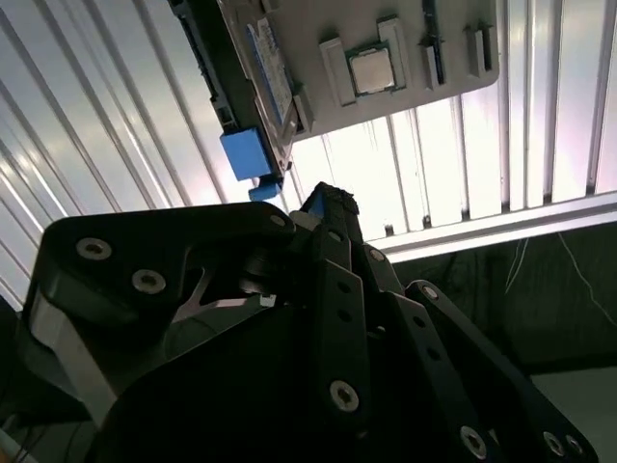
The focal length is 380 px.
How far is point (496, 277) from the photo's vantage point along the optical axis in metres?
1.449

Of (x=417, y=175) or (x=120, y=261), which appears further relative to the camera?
(x=417, y=175)

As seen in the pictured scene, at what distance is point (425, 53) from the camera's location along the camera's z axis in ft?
0.980

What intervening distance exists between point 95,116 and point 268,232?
33.8 centimetres

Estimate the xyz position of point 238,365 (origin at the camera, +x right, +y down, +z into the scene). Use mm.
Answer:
(-12, 25, 69)

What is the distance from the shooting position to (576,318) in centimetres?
154.8

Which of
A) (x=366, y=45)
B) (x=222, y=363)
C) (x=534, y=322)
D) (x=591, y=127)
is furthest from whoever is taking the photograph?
(x=534, y=322)

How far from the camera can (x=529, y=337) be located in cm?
160.6

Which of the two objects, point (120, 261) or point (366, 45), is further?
point (366, 45)

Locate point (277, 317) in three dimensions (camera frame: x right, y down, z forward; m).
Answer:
(-0.007, 0.020, 0.085)

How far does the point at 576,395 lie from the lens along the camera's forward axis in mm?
1600

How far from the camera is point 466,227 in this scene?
40.4cm

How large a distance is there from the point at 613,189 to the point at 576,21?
16.9 cm

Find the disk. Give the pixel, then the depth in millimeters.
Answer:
(263, 68), 225 millimeters

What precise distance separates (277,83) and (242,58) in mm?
70

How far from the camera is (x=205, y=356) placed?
6.8 centimetres

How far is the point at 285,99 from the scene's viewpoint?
27.3 cm

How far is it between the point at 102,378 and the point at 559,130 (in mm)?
406
